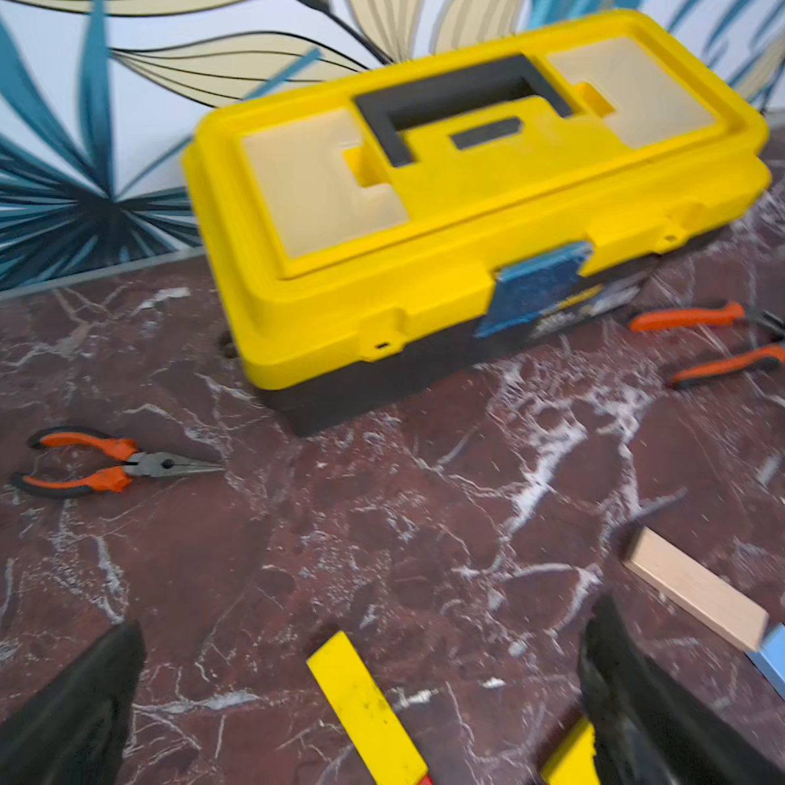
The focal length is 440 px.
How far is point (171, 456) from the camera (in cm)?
34.9
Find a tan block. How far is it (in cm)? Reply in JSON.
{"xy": [660, 563], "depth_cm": 32.4}
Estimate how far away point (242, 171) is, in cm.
25.1
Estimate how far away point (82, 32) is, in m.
0.31
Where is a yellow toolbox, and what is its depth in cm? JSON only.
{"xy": [440, 205], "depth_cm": 24.2}
